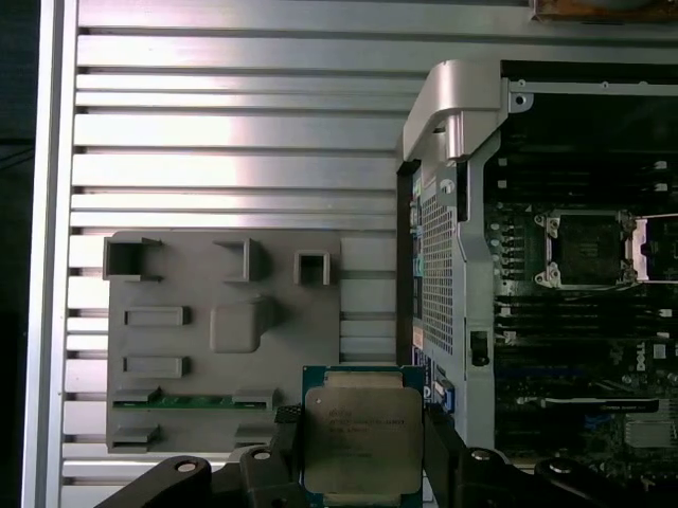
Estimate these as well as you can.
Which one is farther, camera-wise: the cpu located at (361, 440) or the grey plastic fixture plate located at (277, 360)? Reply in plain English. Answer: Probably the grey plastic fixture plate.
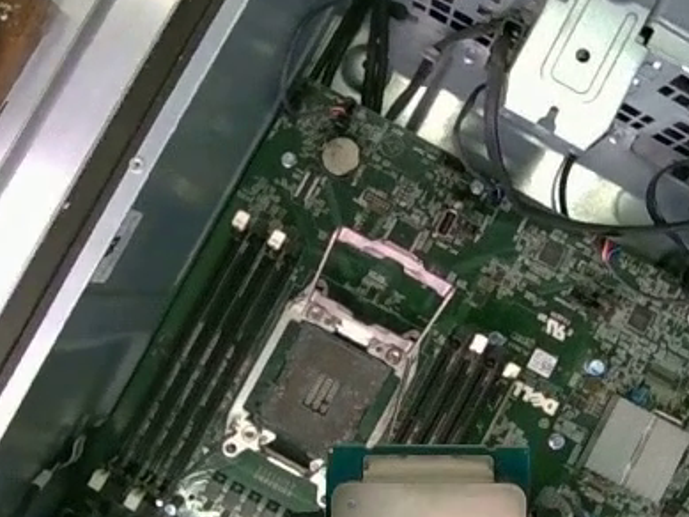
Which one is farther, camera-wise: the point at (169, 208) or the point at (647, 165)? Reply in plain English. Answer: Probably the point at (647, 165).
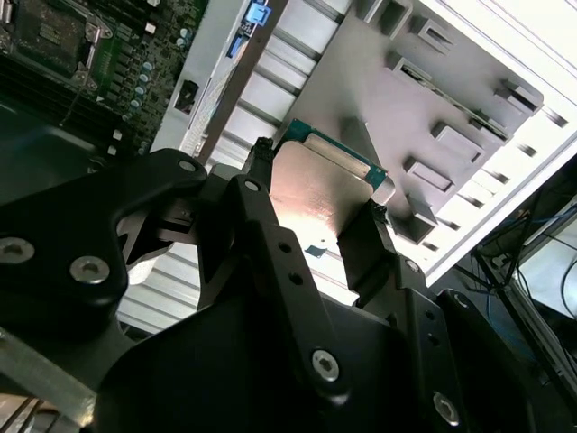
Which one is farther, camera-wise: the cpu located at (318, 192) or the point at (441, 84)? Reply in plain English. Answer: Probably the point at (441, 84).
